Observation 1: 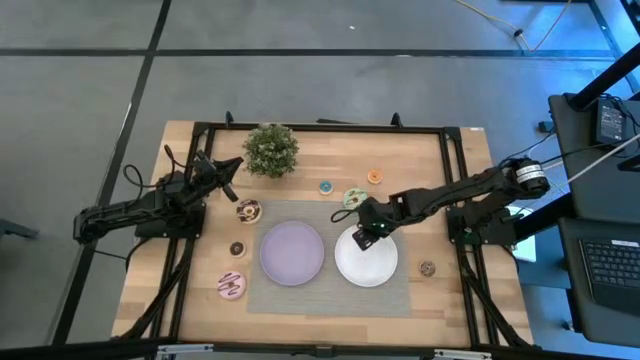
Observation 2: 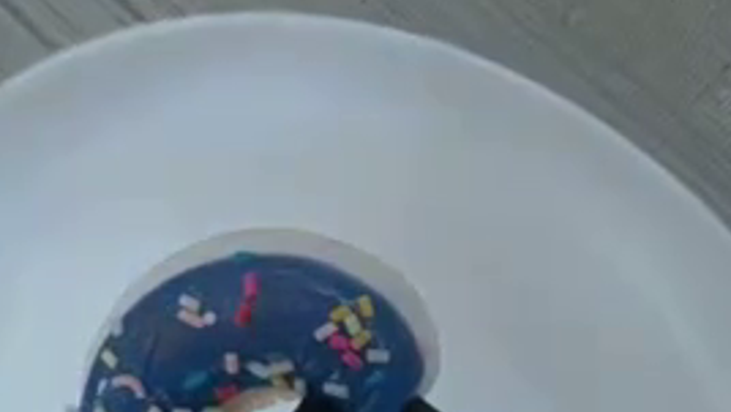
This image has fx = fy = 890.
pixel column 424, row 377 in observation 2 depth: 101 millimeters
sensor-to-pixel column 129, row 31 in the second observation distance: 150 millimeters
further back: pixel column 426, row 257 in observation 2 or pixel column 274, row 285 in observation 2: pixel column 426, row 257 in observation 2
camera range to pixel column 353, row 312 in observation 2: 99 millimeters
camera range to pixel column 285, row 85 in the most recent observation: 148 millimeters
